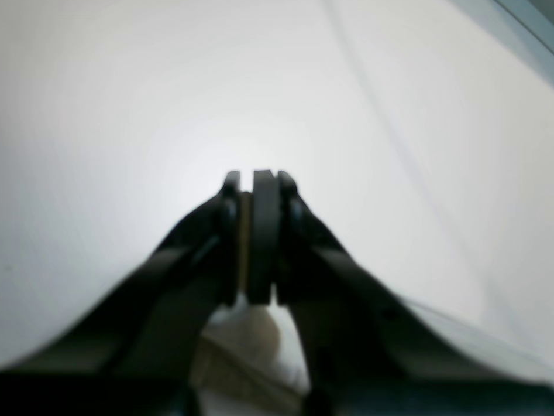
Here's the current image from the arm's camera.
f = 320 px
- Is it pixel (80,42) or pixel (495,281) that's farther from the camera? Tell me briefly.
- pixel (495,281)
- Depth reading at pixel (44,224), in millimetres? Tell me briefly.
- Around 178 millimeters.
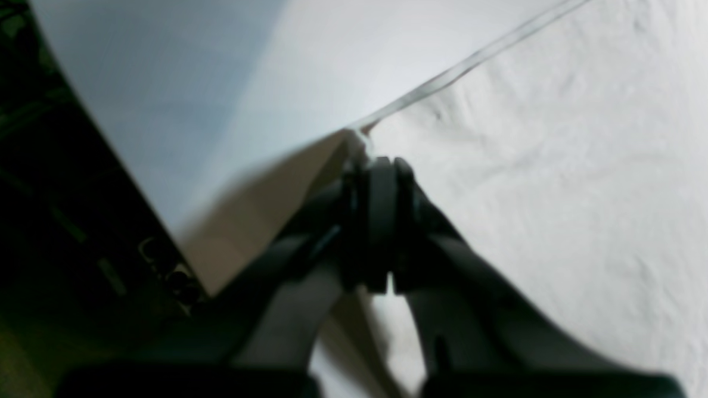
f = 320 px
- Is it pixel (413,67) or pixel (183,207) that's farther from the camera? Tell me briefly.
- pixel (413,67)
- Depth reading at pixel (210,37), in millimetres? Tell me briefly.
- Around 139 millimeters.
